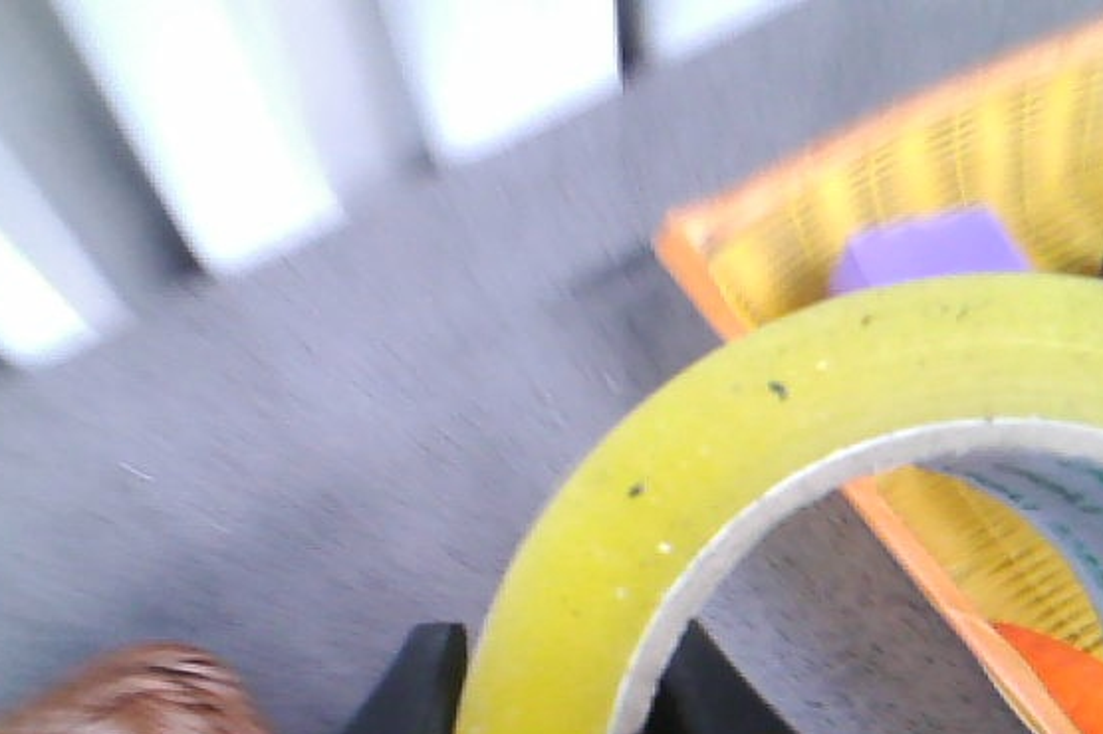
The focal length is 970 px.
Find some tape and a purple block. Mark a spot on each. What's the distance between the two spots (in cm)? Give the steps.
Tape: at (996, 377), depth: about 9.2 cm
Purple block: at (965, 239), depth: about 39.0 cm
Offset in the image plane: about 13.6 cm
Depth offset = 39.0 - 9.2 = 29.8 cm
Distance = sqrt(offset in the image plane^2 + depth offset^2) = sqrt(13.6^2 + 29.8^2) = 32.8 cm
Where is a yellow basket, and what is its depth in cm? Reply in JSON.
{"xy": [1080, 133], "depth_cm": 44.1}
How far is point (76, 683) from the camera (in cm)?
31.8
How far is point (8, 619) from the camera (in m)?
0.40
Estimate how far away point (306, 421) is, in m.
0.45
